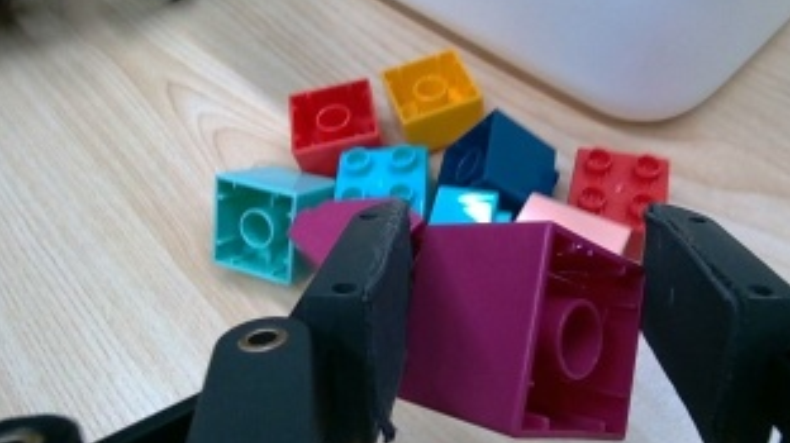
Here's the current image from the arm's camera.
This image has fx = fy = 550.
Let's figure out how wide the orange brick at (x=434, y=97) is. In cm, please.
3.4
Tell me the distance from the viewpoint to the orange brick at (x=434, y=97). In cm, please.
20.8
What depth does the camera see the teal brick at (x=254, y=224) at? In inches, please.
7.4
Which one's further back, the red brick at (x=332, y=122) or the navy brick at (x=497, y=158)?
red brick
